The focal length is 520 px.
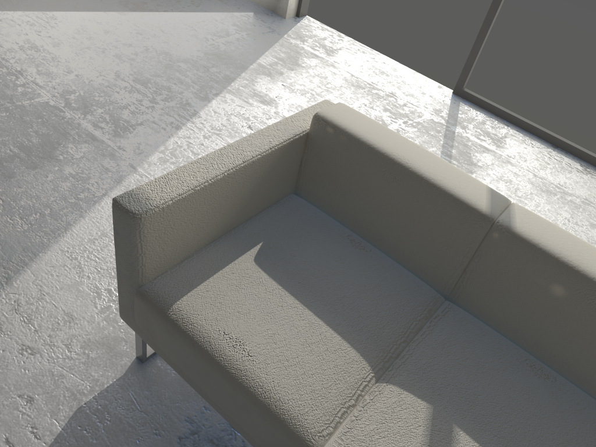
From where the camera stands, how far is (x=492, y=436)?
3.68 ft

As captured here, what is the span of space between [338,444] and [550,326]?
0.60m

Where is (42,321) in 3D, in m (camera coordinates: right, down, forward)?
(-0.76, 0.29, 1.54)

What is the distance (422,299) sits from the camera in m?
1.39

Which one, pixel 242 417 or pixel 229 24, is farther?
pixel 229 24

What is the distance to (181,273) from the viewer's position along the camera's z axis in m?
1.30

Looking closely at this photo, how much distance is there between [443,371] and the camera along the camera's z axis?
1226 millimetres

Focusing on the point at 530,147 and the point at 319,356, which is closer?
the point at 319,356

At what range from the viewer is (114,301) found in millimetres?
1643

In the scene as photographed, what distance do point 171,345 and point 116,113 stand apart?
1507 millimetres

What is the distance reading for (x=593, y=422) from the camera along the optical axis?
120 cm

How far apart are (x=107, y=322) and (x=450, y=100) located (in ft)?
7.89

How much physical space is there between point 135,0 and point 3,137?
1647 millimetres

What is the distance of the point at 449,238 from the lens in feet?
4.36

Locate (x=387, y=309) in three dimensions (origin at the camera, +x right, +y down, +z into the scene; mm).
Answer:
(231, 222, 1332)

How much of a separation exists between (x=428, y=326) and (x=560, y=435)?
371mm

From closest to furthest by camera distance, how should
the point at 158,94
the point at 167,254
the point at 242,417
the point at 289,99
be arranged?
the point at 242,417 < the point at 167,254 < the point at 158,94 < the point at 289,99

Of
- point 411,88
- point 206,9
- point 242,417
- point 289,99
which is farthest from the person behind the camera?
point 206,9

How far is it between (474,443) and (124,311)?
911 mm

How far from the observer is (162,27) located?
10.2ft

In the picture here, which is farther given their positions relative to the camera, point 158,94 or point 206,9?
point 206,9

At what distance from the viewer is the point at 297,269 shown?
1370mm

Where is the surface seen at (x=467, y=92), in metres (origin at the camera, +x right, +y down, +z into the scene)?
(1.04, -0.80, 3.16)
